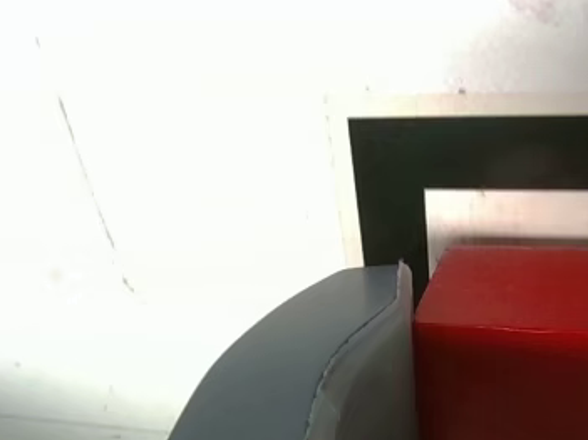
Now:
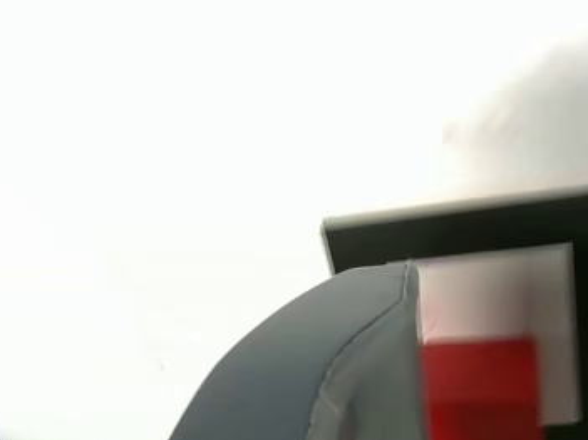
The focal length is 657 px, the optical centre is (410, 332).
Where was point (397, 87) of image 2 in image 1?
out of view
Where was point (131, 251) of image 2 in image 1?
[85, 120]
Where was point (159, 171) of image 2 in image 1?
[126, 8]
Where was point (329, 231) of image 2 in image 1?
[350, 120]
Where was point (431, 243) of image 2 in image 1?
[487, 155]
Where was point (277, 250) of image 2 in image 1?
[277, 140]
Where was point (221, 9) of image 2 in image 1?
out of view
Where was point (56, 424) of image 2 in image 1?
out of view
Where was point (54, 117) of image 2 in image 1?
out of view
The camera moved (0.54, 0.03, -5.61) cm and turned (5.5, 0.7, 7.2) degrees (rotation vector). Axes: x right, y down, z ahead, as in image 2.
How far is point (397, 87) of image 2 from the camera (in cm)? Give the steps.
In image 1: out of view, so can't triangulate
Estimated depth ~ 19.4 cm
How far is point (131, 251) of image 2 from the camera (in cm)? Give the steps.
In image 1: (85, 120)
Lens distortion: small
With the camera's turn undone = (85, 120) rotated by (-5.5, -0.7, -7.2) degrees = (63, 228)
Disparity in x = 63 - 131 = -68 px
Pixels from centre = 63 - 410 = -347 px
Depth = (focal length * move right - pixels from centre * move ahead) / disparity = (657 * 0.54 - (-347) * (-5.61)) / (-68) = (354.78 - 1946.67) / (-68) = -1591.89 / (-68) = 23.4 cm
